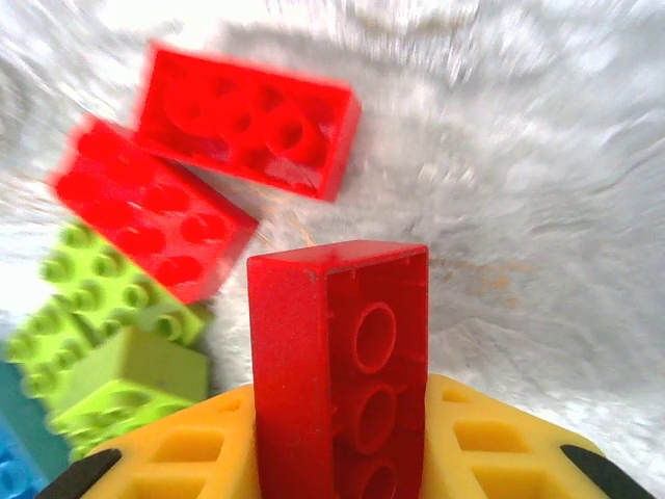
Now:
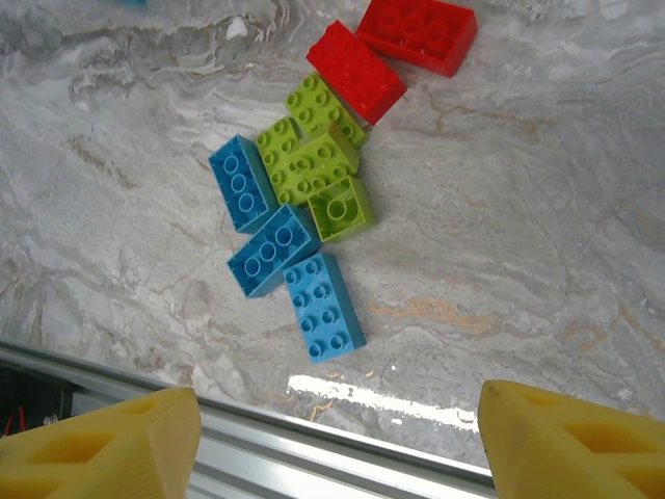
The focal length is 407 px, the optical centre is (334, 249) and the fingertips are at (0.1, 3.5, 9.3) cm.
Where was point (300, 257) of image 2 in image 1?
out of view
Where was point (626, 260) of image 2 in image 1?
out of view
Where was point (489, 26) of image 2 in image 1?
[381, 97]
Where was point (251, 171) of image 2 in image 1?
[10, 429]
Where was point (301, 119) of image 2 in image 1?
[80, 305]
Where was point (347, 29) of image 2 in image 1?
[117, 131]
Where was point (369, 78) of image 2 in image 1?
[181, 232]
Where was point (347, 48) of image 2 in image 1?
[125, 175]
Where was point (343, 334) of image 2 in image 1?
out of view
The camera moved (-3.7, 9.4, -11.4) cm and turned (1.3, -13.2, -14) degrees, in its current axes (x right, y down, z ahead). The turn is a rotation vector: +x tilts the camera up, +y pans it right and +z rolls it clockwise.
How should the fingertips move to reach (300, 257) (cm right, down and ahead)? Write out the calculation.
In image 1: out of view, so can't triangulate
Depth ≈ 26.8 cm
Right of the camera = (x - centre x) × depth / focal length = (300 - 334) × 26.8 / 407 = -2.2 cm
Down from the camera = (y - centre y) × depth / focal length = (257 - 249) × 26.8 / 407 = 0.5 cm
Offset = (right, down, depth) - fingertips = (-2.2, 0.5, 26.8) - (0.1, 3.5, 9.3) = (-2.3, -3.0, 17.5) cm
If I closed now, would that point be between the fingertips? no
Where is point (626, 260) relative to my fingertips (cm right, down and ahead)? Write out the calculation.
In image 1: out of view, so can't triangulate
Depth ≈ 19.9 cm
Right of the camera ≈ 14.5 cm
Down from the camera ≈ 0.5 cm
Offset = (right, down, depth) - fingertips = (14.5, 0.5, 19.9) - (0.1, 3.5, 9.3) = (14.4, -3.0, 10.6) cm
If I closed now, would that point be between the fingertips? no
